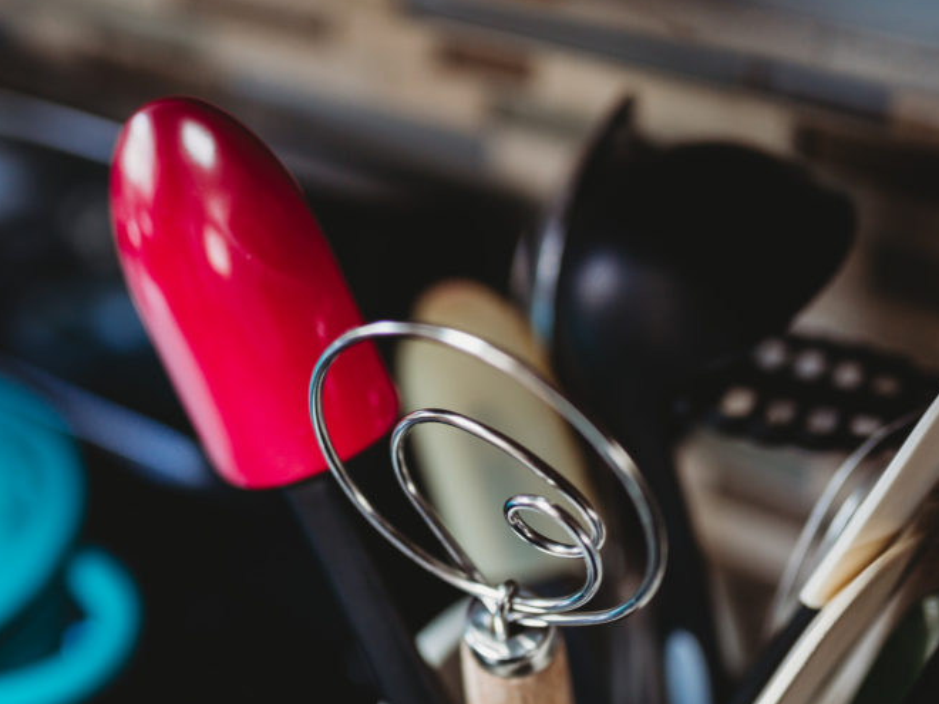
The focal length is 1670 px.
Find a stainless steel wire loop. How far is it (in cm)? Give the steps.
Location: (517, 505)
Endpoints: (327, 350), (645, 605)
Span in pixels = sqrt((645 - 327)^2 + (605 - 350)^2) = 408 px
True span: about 8.5 cm
Distance from the camera = focal length * true span / span in pixels = 1670 * 8.5 / 408 = 34.8 cm
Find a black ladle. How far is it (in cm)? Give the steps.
Location: (675, 303)
Endpoints: (622, 643), (692, 145)
Span in pixels = sqrt((692 - 622)^2 + (643 - 145)^2) = 503 px
True span: about 13.2 cm
Distance from the camera = focal length * true span / span in pixels = 1670 * 13.2 / 503 = 43.8 cm
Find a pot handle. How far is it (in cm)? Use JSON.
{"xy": [33, 680], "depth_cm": 47.6}
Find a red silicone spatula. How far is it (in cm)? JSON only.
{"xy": [256, 384], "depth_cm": 38.0}
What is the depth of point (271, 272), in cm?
37.3
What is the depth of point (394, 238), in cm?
55.9
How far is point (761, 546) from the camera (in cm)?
56.1
